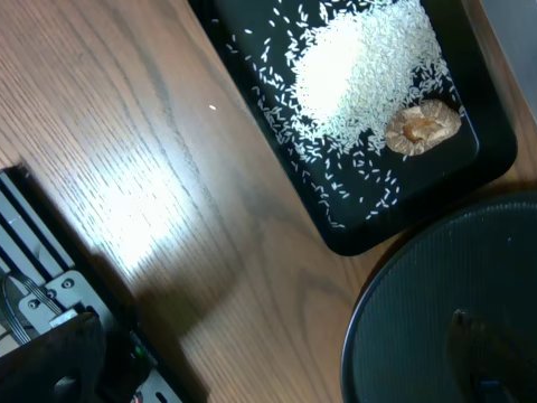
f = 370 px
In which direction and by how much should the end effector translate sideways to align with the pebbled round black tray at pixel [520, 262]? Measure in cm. right: 25.5 centimeters
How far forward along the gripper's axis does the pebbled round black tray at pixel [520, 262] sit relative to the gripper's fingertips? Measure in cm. 23.8 centimeters
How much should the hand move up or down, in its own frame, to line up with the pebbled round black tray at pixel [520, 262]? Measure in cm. down: 14.9 centimeters
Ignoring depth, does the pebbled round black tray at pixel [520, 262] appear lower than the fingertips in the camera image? no
